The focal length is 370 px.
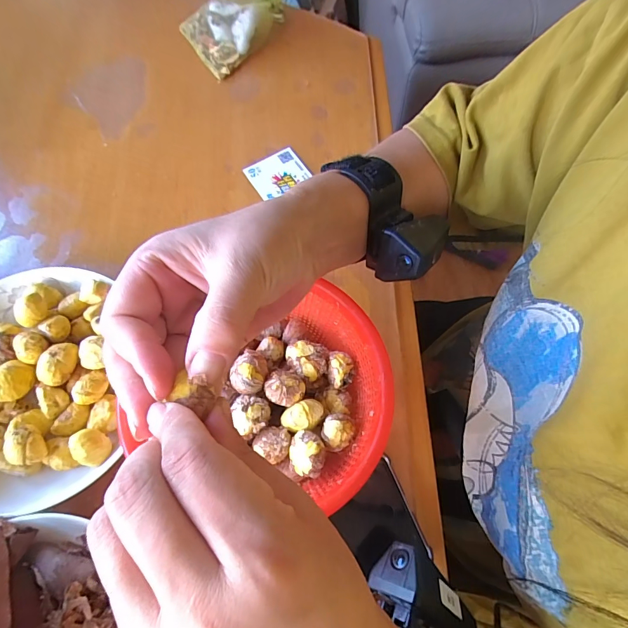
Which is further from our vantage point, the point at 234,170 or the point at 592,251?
the point at 234,170

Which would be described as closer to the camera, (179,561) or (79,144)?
(179,561)

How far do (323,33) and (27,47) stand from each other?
34.7cm

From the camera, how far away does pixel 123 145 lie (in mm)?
391

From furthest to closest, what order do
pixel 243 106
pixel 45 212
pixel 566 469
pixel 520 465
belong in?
pixel 243 106, pixel 45 212, pixel 520 465, pixel 566 469

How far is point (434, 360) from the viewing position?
0.382m

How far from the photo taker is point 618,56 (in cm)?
19.6

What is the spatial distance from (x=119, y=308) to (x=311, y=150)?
11.42 inches

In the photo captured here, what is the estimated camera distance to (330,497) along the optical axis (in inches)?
8.22

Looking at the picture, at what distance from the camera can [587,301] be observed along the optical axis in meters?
0.204

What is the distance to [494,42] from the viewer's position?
88.0 centimetres

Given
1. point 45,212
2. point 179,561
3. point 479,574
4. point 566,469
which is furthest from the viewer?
point 45,212

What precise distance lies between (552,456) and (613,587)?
0.197 ft

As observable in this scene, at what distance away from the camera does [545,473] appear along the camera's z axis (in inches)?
7.89

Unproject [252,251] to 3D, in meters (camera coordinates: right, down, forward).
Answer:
(-0.028, -0.027, 0.170)

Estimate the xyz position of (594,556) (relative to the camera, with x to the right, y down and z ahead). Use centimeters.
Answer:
(13.1, 11.5, 16.9)

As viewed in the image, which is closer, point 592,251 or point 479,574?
point 592,251

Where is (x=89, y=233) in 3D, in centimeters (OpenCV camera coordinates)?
(-21.1, -7.3, 34.9)

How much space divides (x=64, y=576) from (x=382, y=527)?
0.213 m

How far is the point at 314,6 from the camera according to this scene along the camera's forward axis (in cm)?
146.0

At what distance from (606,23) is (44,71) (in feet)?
1.727

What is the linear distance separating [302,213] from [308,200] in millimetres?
14

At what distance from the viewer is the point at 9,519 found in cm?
21.8
